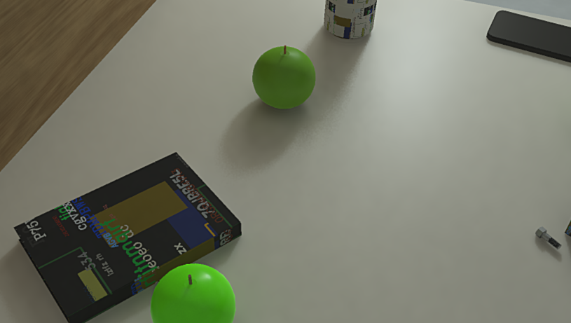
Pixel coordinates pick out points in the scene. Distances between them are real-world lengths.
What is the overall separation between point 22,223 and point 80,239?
6.0 centimetres

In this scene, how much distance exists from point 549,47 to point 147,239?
57.3 cm

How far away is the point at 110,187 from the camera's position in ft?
2.09

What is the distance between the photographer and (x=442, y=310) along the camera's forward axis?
0.57m

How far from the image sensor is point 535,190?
67.7 centimetres

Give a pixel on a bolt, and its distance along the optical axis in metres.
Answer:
[546,237], 0.625 metres

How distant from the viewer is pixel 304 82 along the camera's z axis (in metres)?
0.72

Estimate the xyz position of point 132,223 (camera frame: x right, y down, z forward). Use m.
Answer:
(-0.142, 0.057, 0.606)

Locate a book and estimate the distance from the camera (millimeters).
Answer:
[125, 237], 595 millimeters

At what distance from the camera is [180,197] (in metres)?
0.63

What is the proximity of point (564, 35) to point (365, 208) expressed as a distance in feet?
1.38

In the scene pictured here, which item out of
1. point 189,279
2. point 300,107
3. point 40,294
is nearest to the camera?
point 189,279

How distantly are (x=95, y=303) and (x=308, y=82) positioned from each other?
1.076ft

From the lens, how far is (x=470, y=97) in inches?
30.89

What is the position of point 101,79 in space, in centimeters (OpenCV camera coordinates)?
(-22.0, -9.8, 78.8)

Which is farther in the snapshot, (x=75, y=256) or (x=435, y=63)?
(x=435, y=63)

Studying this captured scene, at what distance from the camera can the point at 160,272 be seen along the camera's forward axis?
0.58m

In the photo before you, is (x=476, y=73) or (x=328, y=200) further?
(x=476, y=73)

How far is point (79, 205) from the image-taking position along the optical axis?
62.0cm
